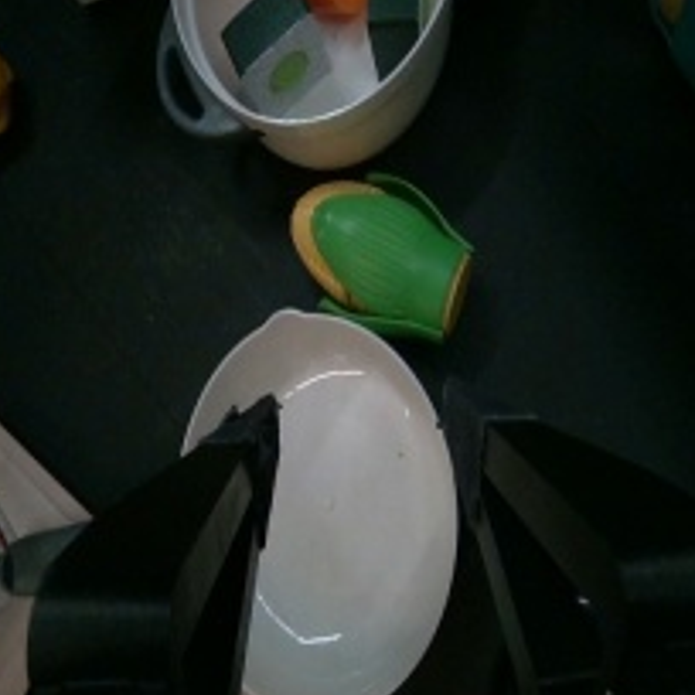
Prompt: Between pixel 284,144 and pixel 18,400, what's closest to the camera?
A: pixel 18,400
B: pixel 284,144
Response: B

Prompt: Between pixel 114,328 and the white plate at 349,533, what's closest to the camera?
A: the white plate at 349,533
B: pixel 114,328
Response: A

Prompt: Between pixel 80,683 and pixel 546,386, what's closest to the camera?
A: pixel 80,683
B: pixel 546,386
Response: A

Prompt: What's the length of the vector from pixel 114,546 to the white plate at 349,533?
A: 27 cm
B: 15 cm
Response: B

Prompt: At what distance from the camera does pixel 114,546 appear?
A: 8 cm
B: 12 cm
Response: A

